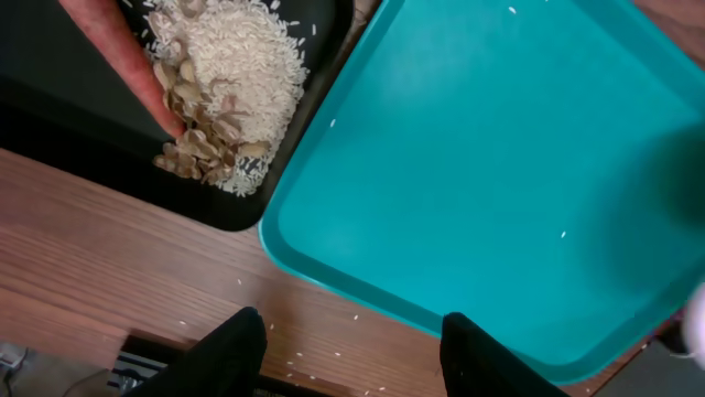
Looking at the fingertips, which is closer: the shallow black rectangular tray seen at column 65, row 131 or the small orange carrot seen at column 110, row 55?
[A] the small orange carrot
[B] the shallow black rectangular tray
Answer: [A]
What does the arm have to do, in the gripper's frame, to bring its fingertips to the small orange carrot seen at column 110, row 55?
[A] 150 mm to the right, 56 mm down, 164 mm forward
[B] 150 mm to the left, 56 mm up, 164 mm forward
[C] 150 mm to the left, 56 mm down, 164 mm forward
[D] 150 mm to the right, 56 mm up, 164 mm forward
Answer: [B]
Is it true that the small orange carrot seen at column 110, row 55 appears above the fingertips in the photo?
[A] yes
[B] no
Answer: [A]
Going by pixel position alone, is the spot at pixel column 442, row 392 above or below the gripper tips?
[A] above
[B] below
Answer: [B]
